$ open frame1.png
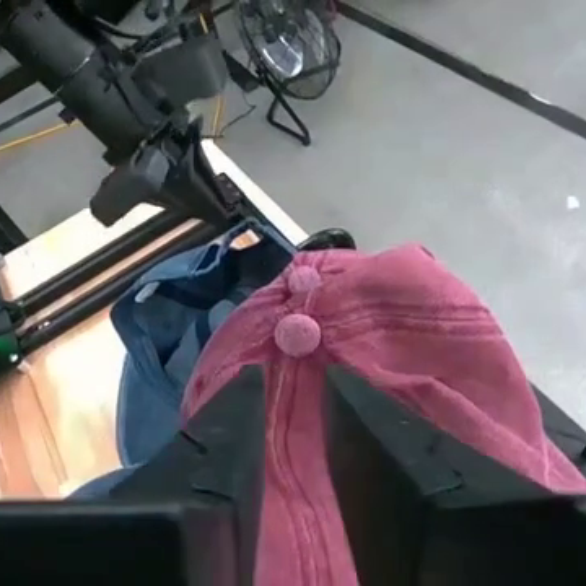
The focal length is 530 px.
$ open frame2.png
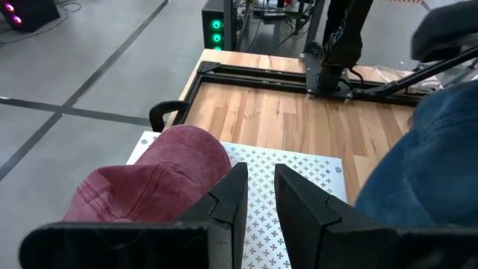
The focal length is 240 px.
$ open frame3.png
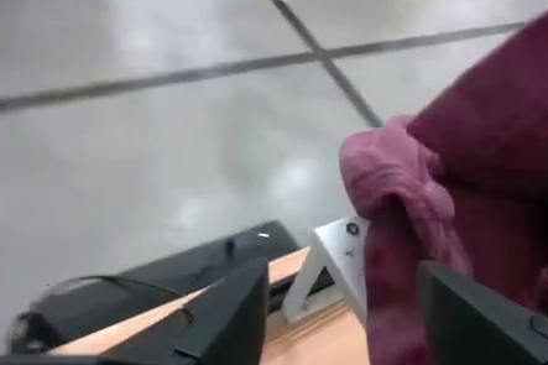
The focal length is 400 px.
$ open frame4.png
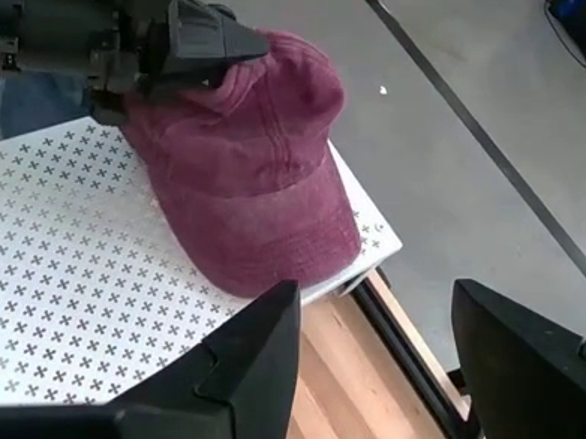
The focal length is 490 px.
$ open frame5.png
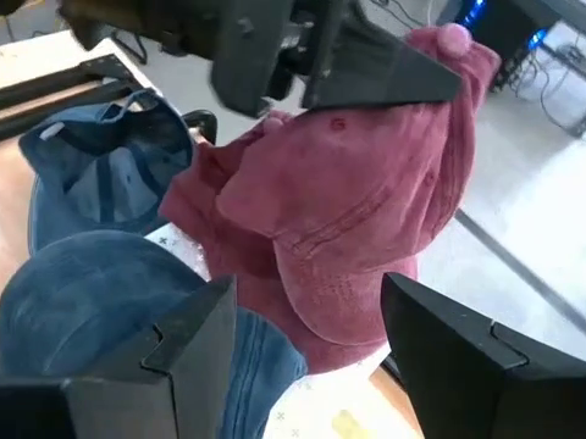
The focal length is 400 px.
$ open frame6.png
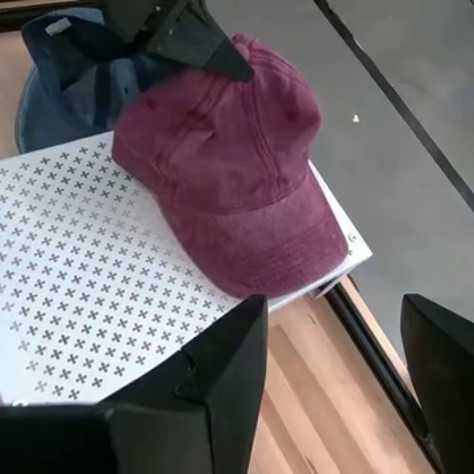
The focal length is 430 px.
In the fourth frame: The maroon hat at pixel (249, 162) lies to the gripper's left.
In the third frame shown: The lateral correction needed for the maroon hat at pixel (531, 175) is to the right.
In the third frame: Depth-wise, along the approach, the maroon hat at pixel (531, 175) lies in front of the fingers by 8.6 cm.
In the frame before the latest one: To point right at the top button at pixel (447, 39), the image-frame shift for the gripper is up.
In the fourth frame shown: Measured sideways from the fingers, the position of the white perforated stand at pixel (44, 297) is 20.5 cm left.
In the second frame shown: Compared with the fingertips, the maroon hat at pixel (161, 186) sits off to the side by 9.7 cm left.
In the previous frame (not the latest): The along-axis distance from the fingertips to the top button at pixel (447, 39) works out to 11.0 cm.
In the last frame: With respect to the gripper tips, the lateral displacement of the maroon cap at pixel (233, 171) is 6.5 cm left.
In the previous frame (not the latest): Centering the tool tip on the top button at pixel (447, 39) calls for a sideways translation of 7.0 cm right.
